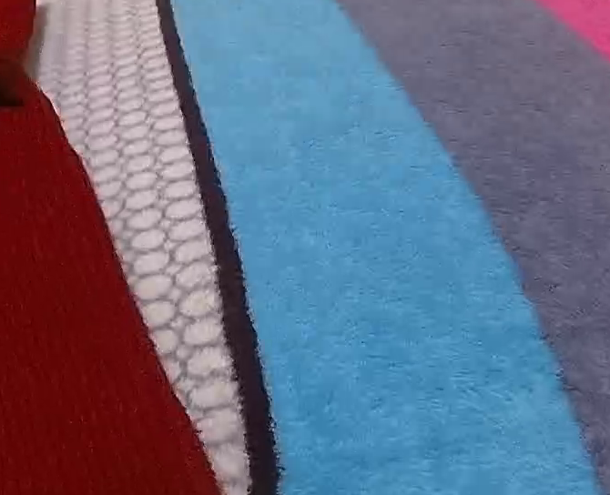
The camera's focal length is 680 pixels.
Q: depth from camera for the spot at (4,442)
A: 206 millimetres
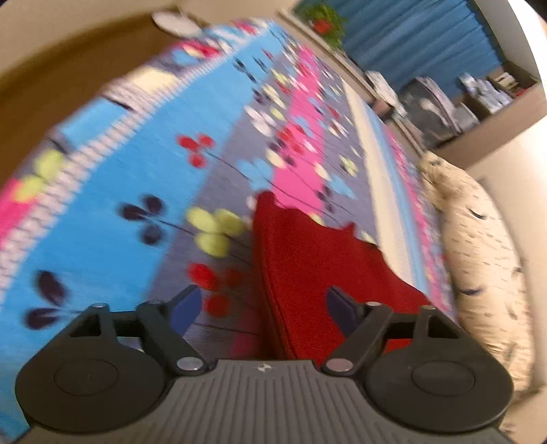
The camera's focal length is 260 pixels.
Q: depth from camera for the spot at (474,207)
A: 1110 millimetres
